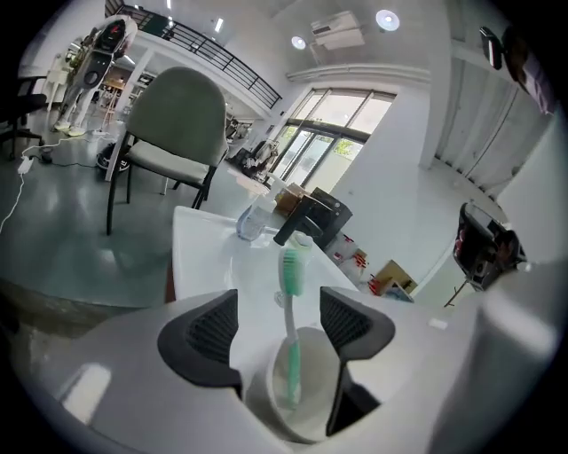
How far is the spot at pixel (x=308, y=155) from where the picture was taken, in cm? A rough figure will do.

Close to 382 cm.

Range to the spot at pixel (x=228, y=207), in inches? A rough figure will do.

Close to 70 in.

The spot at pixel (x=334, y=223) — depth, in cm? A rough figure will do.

It's about 189 cm away.

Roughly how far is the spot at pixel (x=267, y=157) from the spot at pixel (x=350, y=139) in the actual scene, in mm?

My estimate is 2702 mm.

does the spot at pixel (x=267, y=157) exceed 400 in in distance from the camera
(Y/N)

N

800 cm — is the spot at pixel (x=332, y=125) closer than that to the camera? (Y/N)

Y

